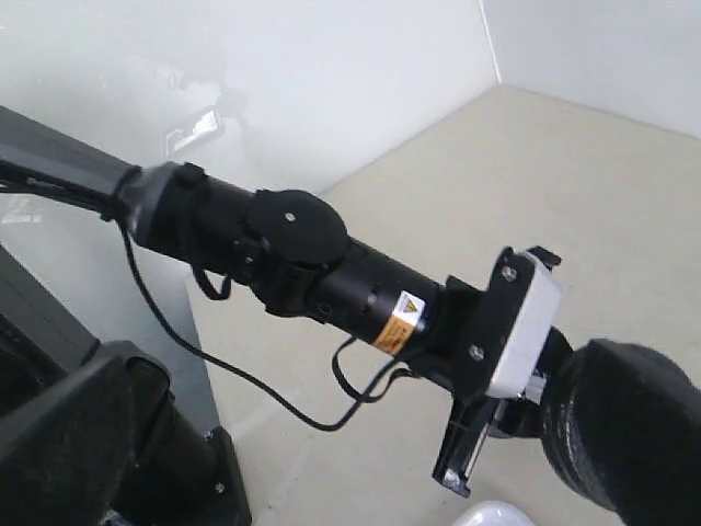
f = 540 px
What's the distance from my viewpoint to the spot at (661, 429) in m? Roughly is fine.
about 0.09 m
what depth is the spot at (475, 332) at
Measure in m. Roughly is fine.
about 0.30 m
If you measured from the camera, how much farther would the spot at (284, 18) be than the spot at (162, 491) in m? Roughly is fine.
about 0.34 m
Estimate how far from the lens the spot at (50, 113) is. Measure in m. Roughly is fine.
about 0.78 m
